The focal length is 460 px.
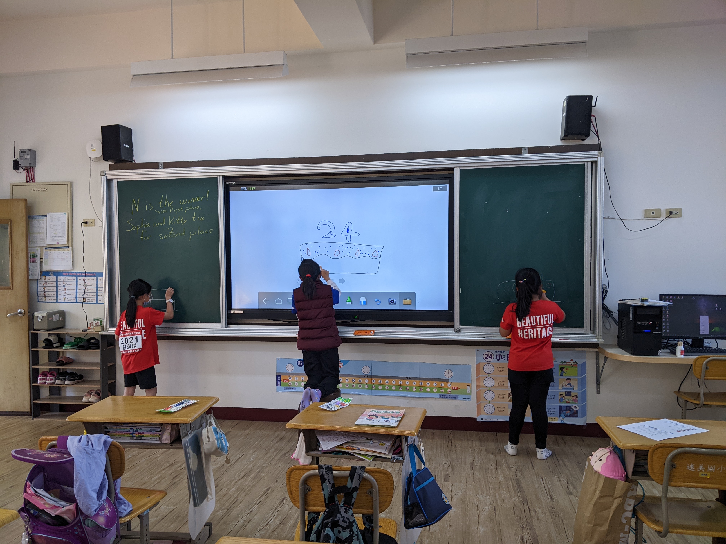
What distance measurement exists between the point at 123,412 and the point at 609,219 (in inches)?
149

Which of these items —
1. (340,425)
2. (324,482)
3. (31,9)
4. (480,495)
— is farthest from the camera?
(31,9)

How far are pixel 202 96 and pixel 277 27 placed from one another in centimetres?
95

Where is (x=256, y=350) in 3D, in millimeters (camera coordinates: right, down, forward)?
(-1011, 744, 4352)

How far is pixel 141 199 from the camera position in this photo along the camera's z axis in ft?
14.6

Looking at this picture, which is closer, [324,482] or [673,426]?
[324,482]

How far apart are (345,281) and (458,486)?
1898mm

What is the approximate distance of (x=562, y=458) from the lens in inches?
137

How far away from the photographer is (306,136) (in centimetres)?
422

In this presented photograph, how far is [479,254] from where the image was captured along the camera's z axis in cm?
392

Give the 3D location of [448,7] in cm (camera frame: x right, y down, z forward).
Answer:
(72, -223, 389)

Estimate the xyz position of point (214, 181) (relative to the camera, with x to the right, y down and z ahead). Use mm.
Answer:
(-1388, -843, 4285)

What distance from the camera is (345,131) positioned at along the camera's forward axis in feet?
13.6

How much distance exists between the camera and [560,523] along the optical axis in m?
2.62

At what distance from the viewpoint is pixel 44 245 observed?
474 cm

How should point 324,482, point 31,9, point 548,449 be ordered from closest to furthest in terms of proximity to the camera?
point 324,482 → point 548,449 → point 31,9

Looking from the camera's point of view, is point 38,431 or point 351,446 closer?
point 351,446

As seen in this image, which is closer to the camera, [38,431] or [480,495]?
[480,495]

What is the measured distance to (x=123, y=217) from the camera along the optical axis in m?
4.48

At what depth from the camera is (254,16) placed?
13.8 feet

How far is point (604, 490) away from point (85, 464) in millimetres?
2207

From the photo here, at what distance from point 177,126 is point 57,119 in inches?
53.2

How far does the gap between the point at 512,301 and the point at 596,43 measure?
224 cm
